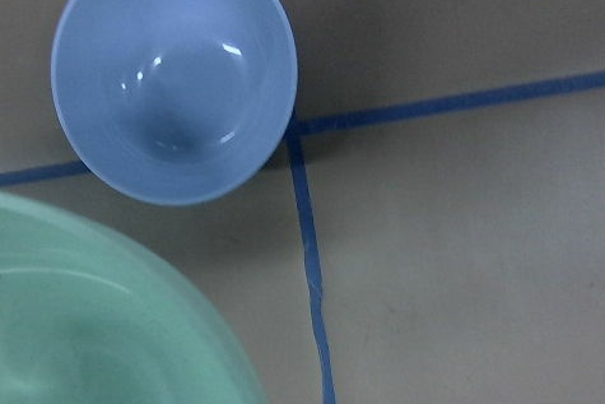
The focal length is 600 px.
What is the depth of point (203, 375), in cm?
18.4
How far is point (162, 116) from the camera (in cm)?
38.8
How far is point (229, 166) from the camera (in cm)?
37.2
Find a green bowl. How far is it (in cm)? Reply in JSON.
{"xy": [9, 377], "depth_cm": 19.4}
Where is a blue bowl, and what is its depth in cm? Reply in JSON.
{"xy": [173, 72], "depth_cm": 38.2}
